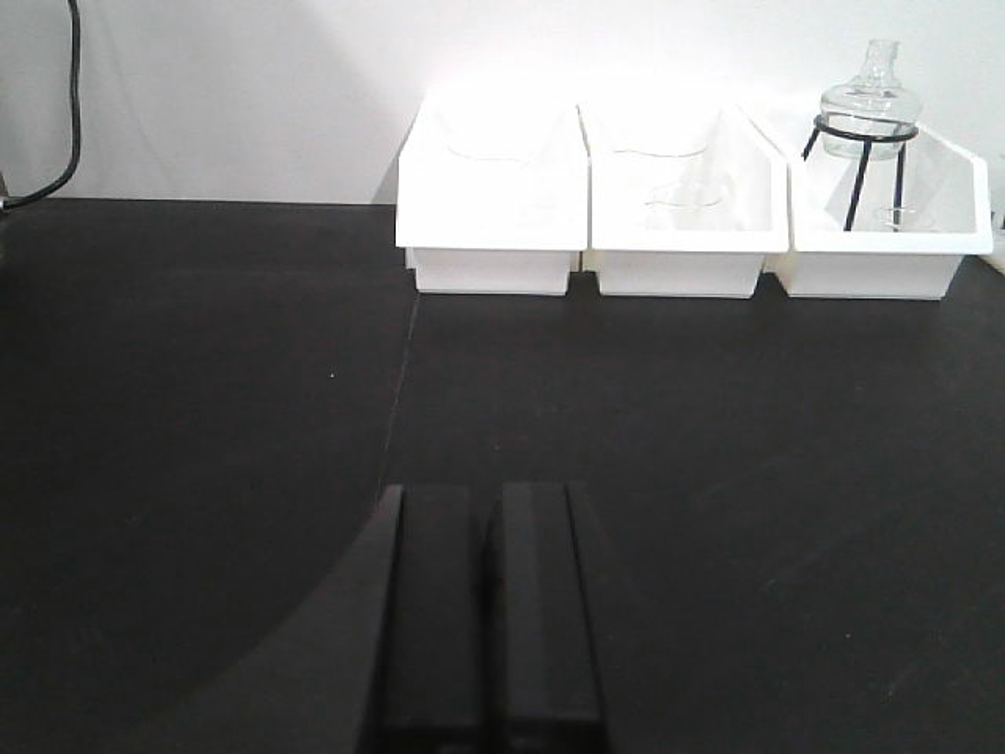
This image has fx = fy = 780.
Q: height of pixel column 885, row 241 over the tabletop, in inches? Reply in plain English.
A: It's 2.4 inches up.
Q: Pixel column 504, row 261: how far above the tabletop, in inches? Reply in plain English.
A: Its height is 1.3 inches.
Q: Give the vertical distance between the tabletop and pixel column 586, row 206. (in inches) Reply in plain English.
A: Its height is 3.1 inches.
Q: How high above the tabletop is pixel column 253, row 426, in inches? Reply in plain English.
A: It's 0.0 inches up.
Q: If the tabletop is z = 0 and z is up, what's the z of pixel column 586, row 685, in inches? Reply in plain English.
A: Its height is 9.5 inches.
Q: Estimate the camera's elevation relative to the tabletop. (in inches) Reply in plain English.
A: The camera is at 12.1 inches.
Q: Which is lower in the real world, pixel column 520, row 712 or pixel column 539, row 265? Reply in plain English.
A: It's pixel column 539, row 265.
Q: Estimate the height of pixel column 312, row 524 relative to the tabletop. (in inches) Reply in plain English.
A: It's 0.0 inches up.
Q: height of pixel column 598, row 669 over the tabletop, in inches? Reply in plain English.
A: It's 9.5 inches up.
